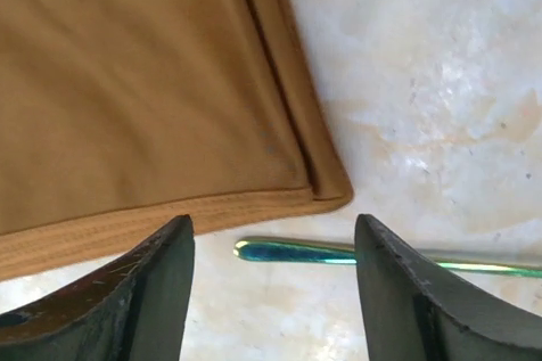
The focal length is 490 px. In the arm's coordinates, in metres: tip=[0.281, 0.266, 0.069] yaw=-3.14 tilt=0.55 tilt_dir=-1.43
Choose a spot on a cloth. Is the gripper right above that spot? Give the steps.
Cloth: pixel (60, 97)
Spot straight below the gripper: (287, 167)
Gap right in the picture ≈ -0.090 m
Gap up in the picture ≈ 0.026 m
Picture right, in the arm's axes = (cos(yaw), sin(yaw)) = (cos(-3.14), sin(-3.14)) = (-1.000, -0.002)
Picture up, in the arm's axes = (-sin(yaw), cos(yaw)) = (0.002, -1.000)
Move = gap right × picture right + gap up × picture up = -0.090 × (-1.000, -0.002) + 0.026 × (0.002, -1.000) = (0.090, -0.026) m
Target = tip + move = (0.281, 0.266) + (0.090, -0.026) = (0.371, 0.240) m
Length of the move = √(0.090² + (-0.026)²) = 0.094 m
Lined up (within 0.02 m)? 0.094 ≥ 0.02, so no
